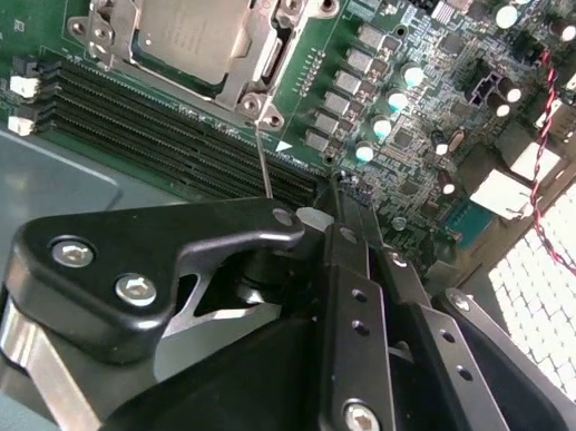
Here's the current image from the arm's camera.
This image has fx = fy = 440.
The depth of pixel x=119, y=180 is 23.5 cm.
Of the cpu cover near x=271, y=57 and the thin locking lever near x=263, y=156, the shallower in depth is the cpu cover.
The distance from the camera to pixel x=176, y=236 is 8.8 cm.
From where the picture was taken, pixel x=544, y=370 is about 14.5 cm away.
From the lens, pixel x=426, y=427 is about 7.4 cm away.
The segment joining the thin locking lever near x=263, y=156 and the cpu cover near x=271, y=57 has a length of 4.9 cm.
